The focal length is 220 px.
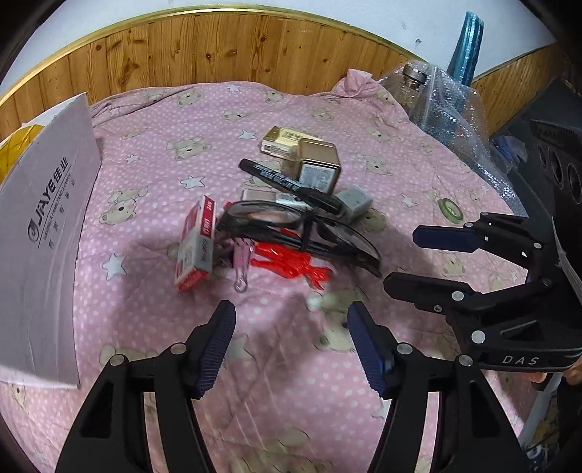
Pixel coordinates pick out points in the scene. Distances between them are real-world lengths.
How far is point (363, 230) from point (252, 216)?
0.414 feet

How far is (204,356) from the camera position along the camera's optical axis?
7.2cm

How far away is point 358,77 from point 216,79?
34.3 cm

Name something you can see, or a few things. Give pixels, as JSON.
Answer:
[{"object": "glasses", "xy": [298, 233]}]

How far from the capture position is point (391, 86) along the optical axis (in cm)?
46.3

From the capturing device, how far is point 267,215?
6.56 inches

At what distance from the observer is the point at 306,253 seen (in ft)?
0.61

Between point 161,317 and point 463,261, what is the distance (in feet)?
1.13

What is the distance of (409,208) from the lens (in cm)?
27.3

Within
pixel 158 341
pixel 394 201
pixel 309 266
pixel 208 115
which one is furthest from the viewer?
pixel 208 115

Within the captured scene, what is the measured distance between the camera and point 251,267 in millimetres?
184

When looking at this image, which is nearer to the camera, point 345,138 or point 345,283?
point 345,283

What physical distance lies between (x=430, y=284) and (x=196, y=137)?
0.34m

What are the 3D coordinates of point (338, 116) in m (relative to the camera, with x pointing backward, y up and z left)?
(-0.407, 0.274, -0.100)

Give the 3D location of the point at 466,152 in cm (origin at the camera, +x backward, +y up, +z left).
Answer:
(-46.0, 27.6, -51.2)

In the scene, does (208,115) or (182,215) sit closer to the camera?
(182,215)

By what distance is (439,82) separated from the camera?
1.490 feet

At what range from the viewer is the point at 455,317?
0.274 ft
